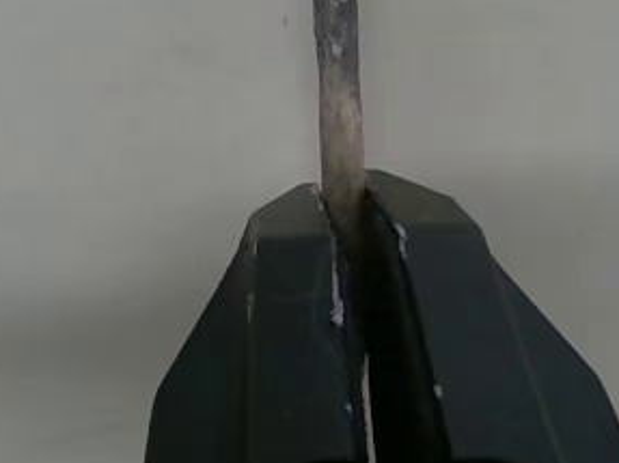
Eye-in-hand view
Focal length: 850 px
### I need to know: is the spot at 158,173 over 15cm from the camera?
no

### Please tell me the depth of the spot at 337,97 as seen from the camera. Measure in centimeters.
Maybe 9.8cm.

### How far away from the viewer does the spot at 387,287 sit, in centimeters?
It's about 7.8cm away.

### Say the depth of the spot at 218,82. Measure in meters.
It's about 0.105m away.

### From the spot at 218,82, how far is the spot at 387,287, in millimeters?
That's roughly 40mm.

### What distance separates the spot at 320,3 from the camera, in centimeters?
Close to 9.9cm.

